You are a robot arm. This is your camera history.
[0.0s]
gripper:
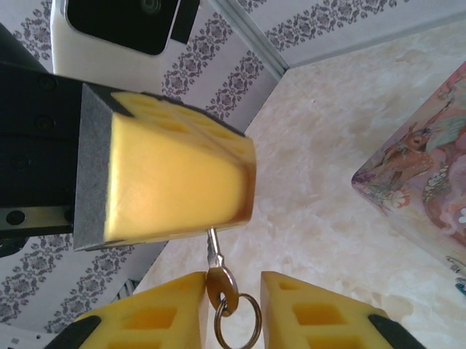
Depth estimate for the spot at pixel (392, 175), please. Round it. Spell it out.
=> Twenty-six centimetres.
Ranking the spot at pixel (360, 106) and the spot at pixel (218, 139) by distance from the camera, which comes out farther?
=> The spot at pixel (360, 106).
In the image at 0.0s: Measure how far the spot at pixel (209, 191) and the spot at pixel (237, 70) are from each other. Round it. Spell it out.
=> Seventy-nine centimetres.
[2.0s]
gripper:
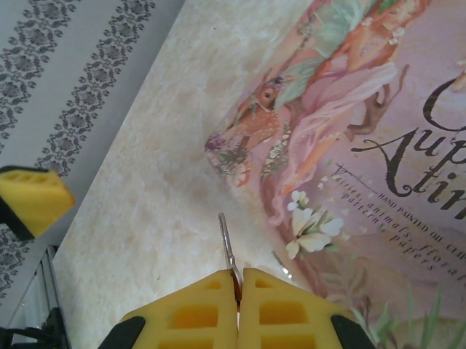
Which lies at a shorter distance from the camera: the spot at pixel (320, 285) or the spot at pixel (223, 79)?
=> The spot at pixel (320, 285).
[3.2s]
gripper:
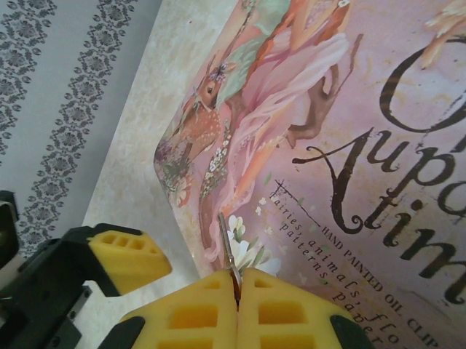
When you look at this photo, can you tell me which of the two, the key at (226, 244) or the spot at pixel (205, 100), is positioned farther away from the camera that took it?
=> The spot at pixel (205, 100).
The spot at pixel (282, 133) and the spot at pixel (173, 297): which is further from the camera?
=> The spot at pixel (282, 133).
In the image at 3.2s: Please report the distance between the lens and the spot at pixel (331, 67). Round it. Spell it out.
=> Eleven centimetres.
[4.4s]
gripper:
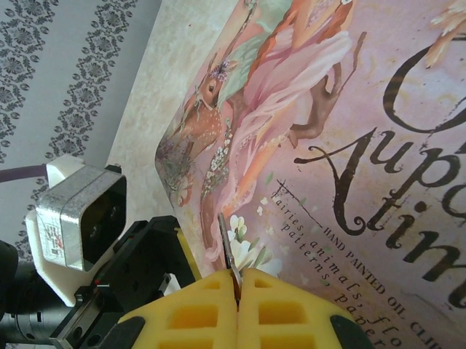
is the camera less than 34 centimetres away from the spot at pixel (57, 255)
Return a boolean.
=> True
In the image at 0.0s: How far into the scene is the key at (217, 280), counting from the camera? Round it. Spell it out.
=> Nine centimetres.
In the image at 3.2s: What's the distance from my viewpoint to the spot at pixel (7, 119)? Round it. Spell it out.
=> Fifty-six centimetres.
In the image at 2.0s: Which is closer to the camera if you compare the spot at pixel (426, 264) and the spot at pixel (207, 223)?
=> The spot at pixel (426, 264).
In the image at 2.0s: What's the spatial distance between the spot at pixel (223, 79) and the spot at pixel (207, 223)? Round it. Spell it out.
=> Twenty-two centimetres.
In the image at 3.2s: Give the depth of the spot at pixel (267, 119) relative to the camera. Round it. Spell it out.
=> Twelve centimetres.
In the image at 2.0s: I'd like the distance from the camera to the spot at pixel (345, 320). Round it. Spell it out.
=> Six centimetres.
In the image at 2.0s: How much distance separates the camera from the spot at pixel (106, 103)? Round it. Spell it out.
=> Sixty-eight centimetres.
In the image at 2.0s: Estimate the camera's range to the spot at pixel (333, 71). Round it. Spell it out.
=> Seventeen centimetres.
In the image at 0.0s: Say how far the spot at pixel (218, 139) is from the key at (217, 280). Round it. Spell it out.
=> Four centimetres.
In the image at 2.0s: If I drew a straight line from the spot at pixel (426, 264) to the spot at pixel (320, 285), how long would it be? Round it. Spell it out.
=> Four centimetres.
